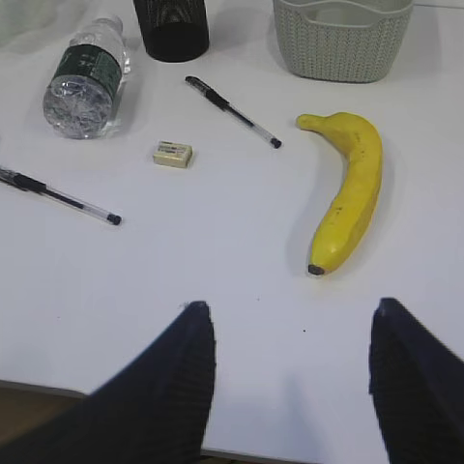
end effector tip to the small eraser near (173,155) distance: 362 mm
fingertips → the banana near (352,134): 342 mm
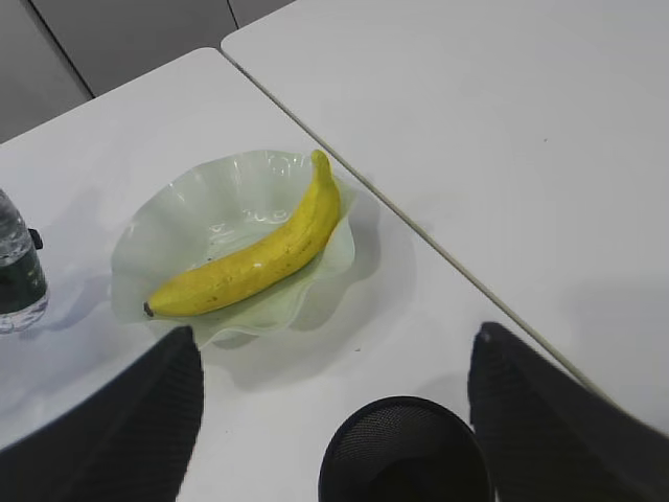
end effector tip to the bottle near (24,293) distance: 352 mm
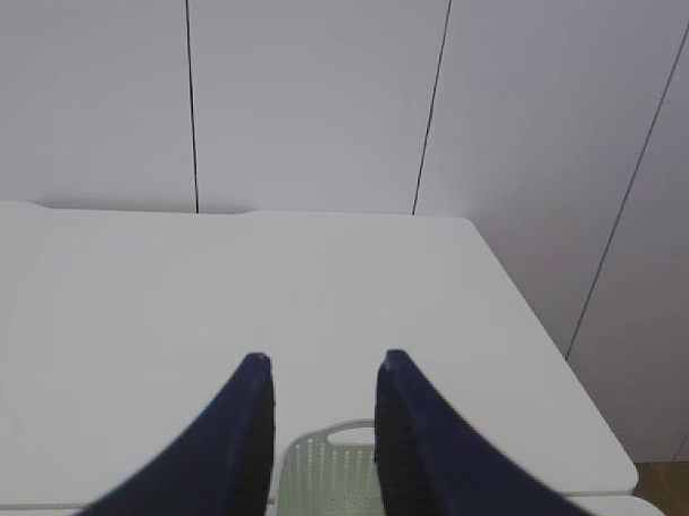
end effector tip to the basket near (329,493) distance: 412 mm
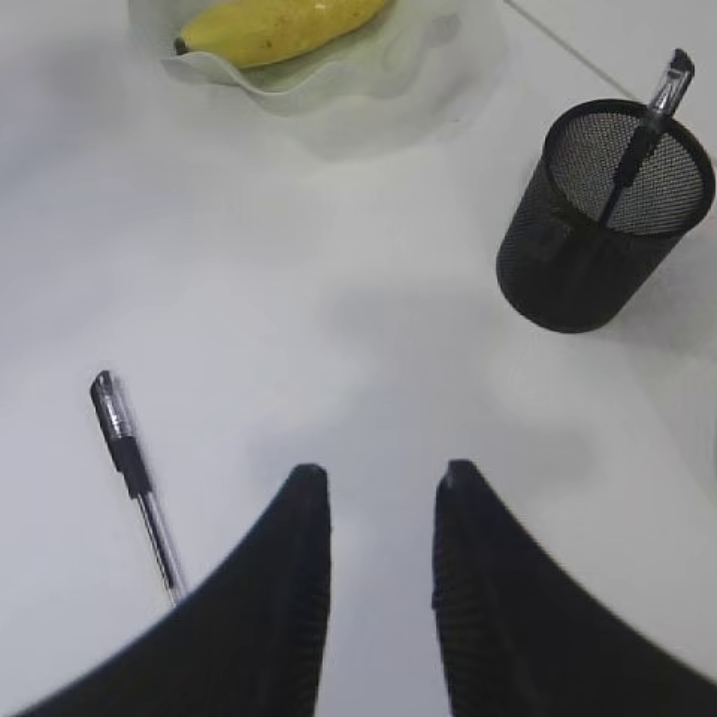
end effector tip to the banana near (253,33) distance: 405 mm
